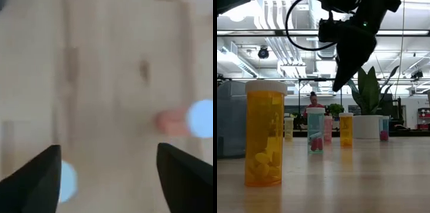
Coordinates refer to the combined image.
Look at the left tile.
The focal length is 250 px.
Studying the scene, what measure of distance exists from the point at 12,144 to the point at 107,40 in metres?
0.12

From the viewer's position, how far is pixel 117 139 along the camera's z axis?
221 mm

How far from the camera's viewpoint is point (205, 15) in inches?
9.93

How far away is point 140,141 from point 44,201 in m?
0.16

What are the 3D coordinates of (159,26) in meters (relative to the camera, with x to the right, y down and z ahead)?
(0.050, -0.075, 0.242)

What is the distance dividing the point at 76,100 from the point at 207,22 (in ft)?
0.49

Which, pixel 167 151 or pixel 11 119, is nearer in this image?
pixel 167 151

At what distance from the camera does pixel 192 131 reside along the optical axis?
171 mm

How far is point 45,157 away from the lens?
0.09 meters

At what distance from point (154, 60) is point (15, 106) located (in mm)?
131

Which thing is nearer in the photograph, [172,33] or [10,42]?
[10,42]

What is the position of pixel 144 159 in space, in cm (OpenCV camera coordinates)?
(3.4, 4.7, 22.3)

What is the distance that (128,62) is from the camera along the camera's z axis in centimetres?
23.1

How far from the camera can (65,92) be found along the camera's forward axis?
0.22 m

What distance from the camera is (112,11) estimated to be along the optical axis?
23.4 cm

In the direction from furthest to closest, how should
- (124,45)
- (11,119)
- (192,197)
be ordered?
(124,45) → (11,119) → (192,197)

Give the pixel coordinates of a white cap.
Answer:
(68, 181)

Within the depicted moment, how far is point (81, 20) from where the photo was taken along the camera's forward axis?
22.8cm
